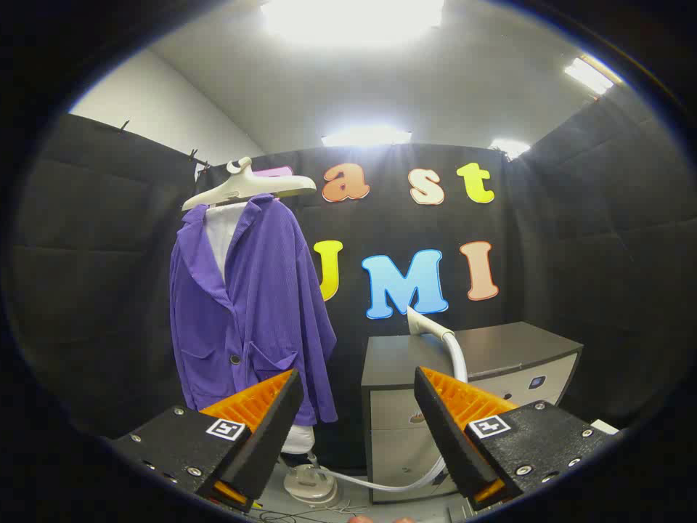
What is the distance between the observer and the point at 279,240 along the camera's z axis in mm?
463

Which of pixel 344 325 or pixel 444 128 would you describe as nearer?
pixel 344 325

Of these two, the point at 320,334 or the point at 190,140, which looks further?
the point at 190,140

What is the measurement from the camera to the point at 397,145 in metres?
1.141

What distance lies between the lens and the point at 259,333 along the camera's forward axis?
1.359 ft

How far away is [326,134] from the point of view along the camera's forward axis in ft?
9.107

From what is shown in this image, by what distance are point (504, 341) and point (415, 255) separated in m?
0.600

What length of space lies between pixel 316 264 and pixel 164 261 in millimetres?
763

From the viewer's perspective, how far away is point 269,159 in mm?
1135

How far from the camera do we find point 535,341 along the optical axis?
1.399 feet

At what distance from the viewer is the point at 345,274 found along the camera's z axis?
3.392 ft

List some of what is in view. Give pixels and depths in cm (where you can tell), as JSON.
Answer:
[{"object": "white panel", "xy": [221, 236], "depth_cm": 48.0}, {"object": "dark-topped cabinet", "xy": [524, 349], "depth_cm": 40.2}, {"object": "purple jacket", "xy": [255, 305], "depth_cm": 42.6}, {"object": "cream hanger", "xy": [248, 187]}, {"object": "white hose", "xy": [459, 355], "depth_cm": 40.1}]

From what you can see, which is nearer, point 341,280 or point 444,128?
point 341,280

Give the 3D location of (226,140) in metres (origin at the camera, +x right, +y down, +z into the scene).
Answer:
(-1.326, -1.505, 1.999)

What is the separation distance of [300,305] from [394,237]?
69.0 centimetres

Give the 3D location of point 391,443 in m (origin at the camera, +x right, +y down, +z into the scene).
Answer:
(0.088, 0.445, 0.356)

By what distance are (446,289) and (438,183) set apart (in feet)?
1.962

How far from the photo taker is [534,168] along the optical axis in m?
0.862
